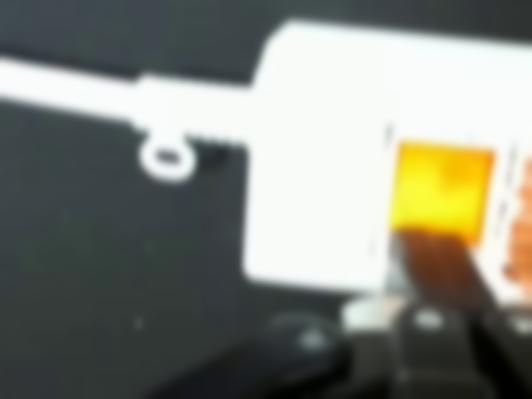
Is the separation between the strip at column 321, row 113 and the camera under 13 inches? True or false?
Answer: true
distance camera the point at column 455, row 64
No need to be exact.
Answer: The distance from the camera to the point at column 455, row 64 is 7 inches.
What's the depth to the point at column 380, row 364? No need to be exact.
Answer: Seen from the camera, the point at column 380, row 364 lies at a depth of 5 inches.
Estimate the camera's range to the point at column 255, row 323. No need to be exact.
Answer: From the lens, the point at column 255, row 323 is about 9 inches away.
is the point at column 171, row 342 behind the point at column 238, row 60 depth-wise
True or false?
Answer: true
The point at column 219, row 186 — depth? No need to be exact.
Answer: The depth of the point at column 219, row 186 is 8 inches.
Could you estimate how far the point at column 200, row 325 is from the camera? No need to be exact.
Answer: The z-distance from the camera to the point at column 200, row 325 is 9 inches.
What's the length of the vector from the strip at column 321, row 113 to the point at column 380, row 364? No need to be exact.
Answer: The distance of the strip at column 321, row 113 from the point at column 380, row 364 is about 2 inches.
